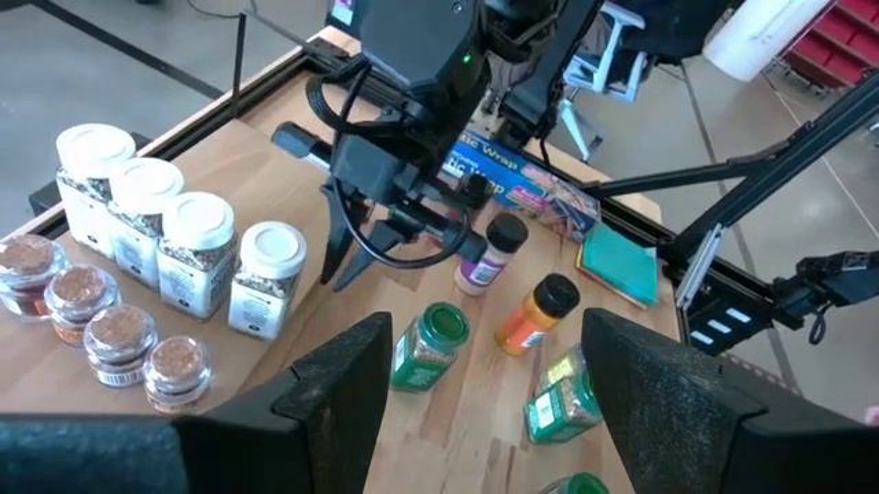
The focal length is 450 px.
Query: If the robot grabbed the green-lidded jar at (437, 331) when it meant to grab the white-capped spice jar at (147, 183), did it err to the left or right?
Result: Right.
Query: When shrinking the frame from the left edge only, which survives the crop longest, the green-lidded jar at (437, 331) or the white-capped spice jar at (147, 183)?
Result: The green-lidded jar.
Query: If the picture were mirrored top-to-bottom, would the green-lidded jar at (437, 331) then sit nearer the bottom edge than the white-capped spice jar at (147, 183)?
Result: No.
